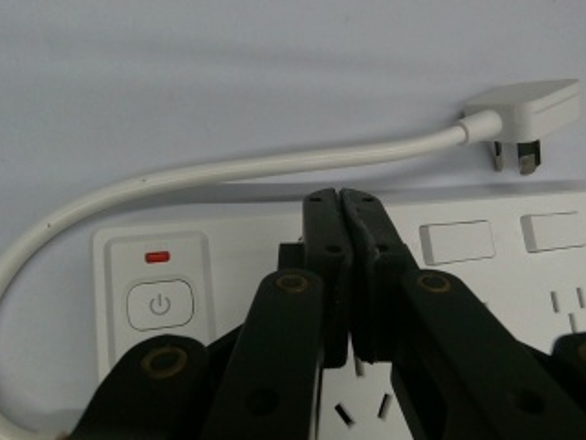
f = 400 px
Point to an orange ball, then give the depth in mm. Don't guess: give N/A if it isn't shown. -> N/A
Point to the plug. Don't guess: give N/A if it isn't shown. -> 520,114
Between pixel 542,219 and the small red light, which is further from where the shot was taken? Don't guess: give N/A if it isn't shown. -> pixel 542,219
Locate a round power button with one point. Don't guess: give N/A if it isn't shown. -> 160,305
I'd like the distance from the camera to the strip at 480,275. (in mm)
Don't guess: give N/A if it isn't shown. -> 140
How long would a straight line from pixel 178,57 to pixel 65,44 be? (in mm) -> 40
